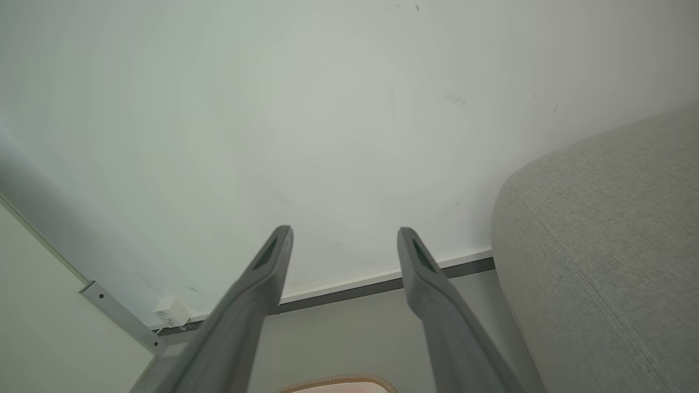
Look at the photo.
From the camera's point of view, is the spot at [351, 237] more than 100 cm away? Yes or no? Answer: No.
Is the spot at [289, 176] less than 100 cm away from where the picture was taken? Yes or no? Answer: Yes.
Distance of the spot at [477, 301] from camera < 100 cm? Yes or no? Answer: Yes.
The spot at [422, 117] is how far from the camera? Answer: 50.5 cm.
